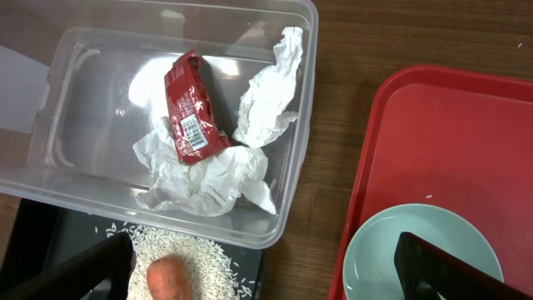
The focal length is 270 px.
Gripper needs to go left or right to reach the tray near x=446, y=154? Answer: right
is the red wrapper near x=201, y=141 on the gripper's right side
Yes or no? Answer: no
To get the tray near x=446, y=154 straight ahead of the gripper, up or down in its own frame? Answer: down
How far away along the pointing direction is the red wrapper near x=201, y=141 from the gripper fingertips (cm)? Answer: about 16.9cm
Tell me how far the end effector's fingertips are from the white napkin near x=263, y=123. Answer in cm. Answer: about 17.0cm
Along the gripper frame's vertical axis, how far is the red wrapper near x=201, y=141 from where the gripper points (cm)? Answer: down: 3.5cm
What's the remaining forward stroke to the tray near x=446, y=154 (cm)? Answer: about 16.5cm
